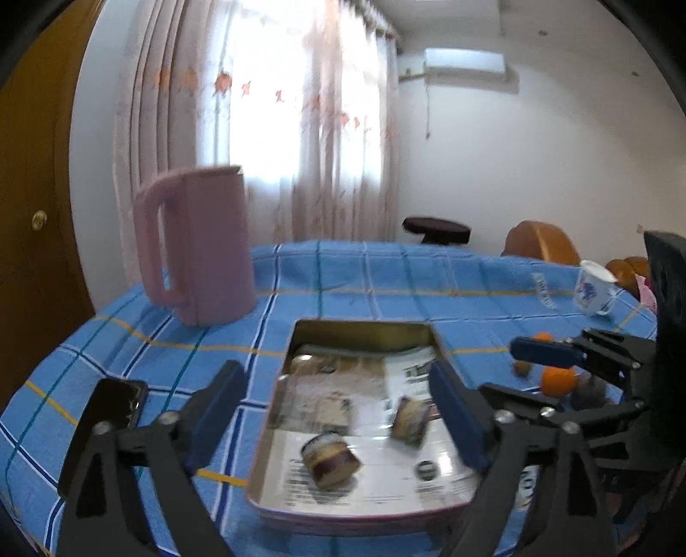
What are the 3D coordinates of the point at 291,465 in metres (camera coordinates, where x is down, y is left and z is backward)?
(0.129, 0.033, -0.165)

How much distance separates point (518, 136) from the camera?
1687mm

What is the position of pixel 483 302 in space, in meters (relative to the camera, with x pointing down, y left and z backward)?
(0.017, -0.261, -0.408)

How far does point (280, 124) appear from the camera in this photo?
1.09m

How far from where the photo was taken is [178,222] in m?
0.27

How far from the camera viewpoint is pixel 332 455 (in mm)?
147

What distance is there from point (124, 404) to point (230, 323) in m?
0.19

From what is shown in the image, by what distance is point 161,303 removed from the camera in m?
0.27

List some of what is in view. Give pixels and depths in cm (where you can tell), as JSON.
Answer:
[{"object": "white printed cup", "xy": [594, 289]}, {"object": "tall pink plastic jug", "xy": [197, 244], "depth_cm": 29.2}, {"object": "black phone", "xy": [118, 405]}]

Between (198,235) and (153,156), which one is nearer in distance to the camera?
(198,235)

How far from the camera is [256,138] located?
101.4 centimetres

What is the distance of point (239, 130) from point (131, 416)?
3.617ft

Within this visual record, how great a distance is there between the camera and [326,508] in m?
0.13

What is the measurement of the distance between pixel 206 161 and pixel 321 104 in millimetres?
755

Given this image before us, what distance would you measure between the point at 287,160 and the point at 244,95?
1.429 ft

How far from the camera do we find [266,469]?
157 millimetres

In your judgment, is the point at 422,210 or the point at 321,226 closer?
the point at 321,226

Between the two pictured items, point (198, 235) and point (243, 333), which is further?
point (243, 333)
